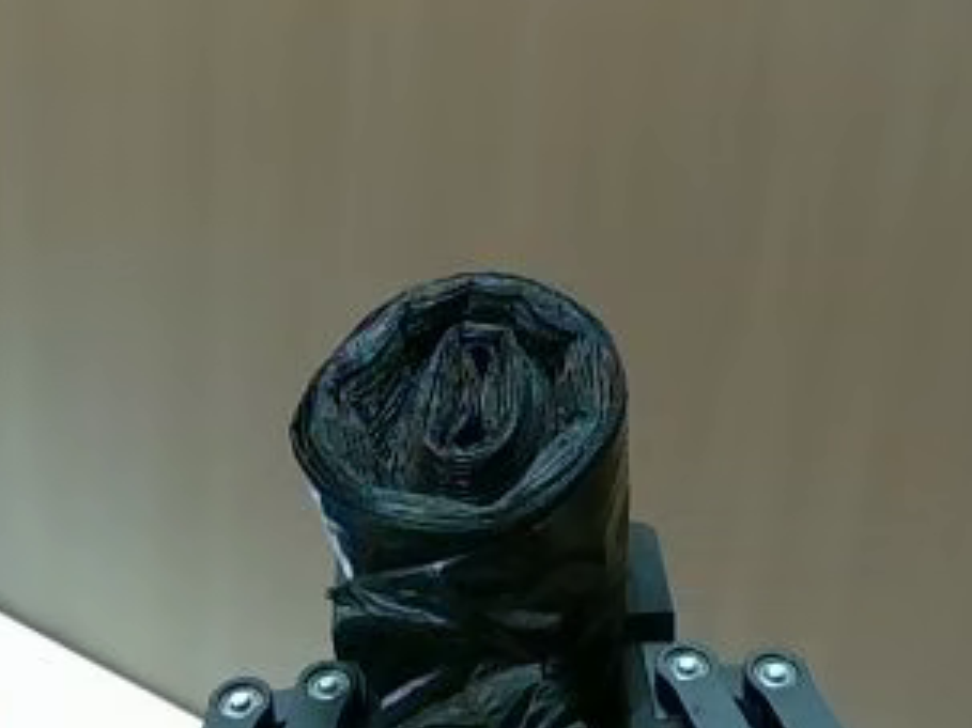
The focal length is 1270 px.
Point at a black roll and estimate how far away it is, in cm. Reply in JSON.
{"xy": [457, 434], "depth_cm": 13.7}
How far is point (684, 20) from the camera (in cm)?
40.9
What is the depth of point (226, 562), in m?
0.57
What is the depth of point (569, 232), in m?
0.45
